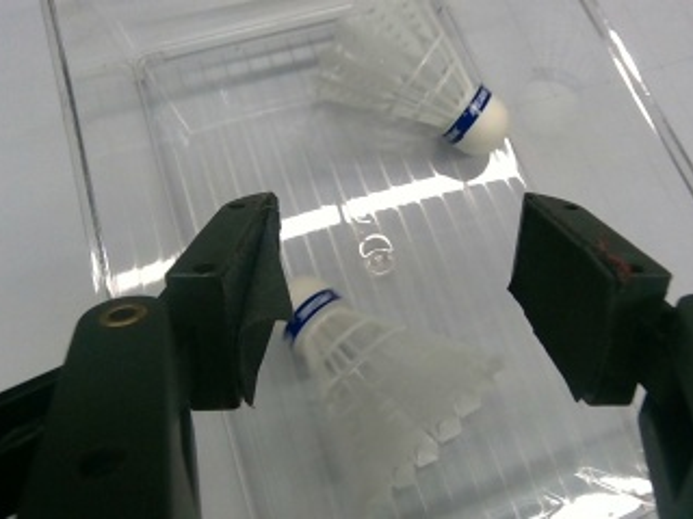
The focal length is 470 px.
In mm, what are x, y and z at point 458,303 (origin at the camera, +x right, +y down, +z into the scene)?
(46, 18, 192)

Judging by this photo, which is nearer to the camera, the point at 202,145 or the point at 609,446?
the point at 609,446

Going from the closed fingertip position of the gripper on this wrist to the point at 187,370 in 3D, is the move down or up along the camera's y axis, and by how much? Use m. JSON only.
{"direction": "down", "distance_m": 0.023}

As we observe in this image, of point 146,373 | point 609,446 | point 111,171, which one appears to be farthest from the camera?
point 111,171

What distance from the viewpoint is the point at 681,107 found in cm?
22.0

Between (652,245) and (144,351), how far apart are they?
212 mm

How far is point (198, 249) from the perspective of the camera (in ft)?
0.28

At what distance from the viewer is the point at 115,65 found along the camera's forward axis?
0.729ft

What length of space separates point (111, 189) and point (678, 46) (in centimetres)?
28.3

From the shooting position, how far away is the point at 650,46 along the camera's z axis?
22.9 centimetres

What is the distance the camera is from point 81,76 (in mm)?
221

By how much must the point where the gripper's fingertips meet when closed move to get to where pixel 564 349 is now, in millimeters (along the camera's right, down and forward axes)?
(32, 22, -16)

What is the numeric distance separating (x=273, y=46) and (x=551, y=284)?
18.6 cm

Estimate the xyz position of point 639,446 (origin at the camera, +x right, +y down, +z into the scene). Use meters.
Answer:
(0.116, 0.074, 0.177)

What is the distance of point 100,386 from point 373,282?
139 mm

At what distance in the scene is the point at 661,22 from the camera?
23.3 centimetres

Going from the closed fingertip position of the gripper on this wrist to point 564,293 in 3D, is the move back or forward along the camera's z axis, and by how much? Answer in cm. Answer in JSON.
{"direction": "back", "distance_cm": 1.7}

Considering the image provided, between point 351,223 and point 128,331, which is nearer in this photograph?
point 128,331

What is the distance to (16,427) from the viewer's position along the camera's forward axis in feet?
0.22

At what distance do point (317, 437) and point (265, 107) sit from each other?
0.14 meters

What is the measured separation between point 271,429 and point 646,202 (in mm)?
190

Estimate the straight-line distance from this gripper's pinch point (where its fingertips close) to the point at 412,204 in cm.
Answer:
10.0

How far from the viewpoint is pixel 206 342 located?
8.0 cm

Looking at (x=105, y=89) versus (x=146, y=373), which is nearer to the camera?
(x=146, y=373)

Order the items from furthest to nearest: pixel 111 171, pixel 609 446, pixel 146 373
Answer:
pixel 111 171, pixel 609 446, pixel 146 373

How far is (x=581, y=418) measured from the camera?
18.0 cm

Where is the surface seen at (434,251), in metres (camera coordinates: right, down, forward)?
(0.038, -0.003, 0.198)
